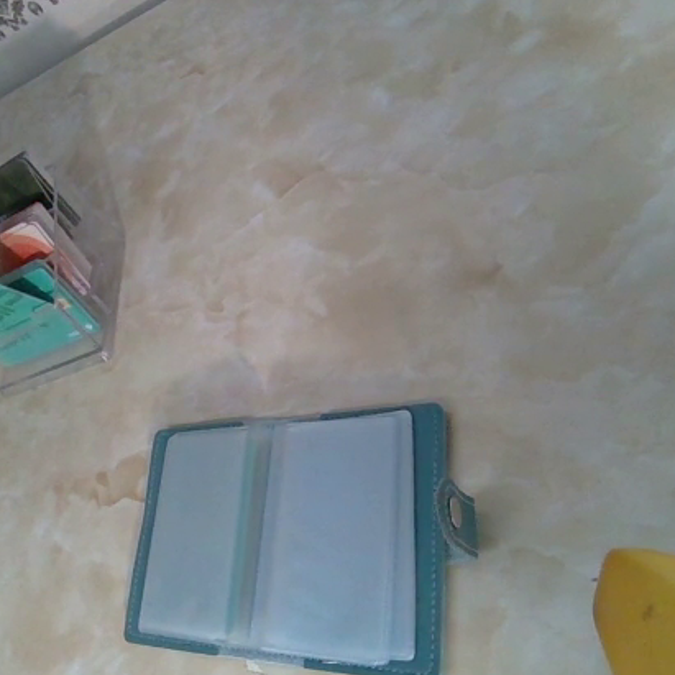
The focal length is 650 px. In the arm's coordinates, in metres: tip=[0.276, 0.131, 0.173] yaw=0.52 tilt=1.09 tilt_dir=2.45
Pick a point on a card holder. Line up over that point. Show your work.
Card holder: at (293, 546)
Going straight down, the gripper lands at: (557, 651)
Error right in the picture ≈ -0.095 m
Error up in the picture ≈ 0.044 m
Picture right, in the arm's axes = (cos(yaw), sin(yaw)) = (cos(0.52), sin(0.52)) = (0.868, 0.497)
Picture up, in the arm's axes = (-sin(yaw), cos(yaw)) = (-0.497, 0.868)
Move = error right × picture right + error up × picture up = -0.095 × (0.868, 0.497) + 0.044 × (-0.497, 0.868) = (-0.104, -0.009) m
Goal = tip + move = (0.276, 0.131) + (-0.104, -0.009) = (0.172, 0.122) m
Distance to move = √((-0.104)² + (-0.009)²) = 0.104 m
Lined up already (within 0.02 m)? 0.104 ≥ 0.02, so no
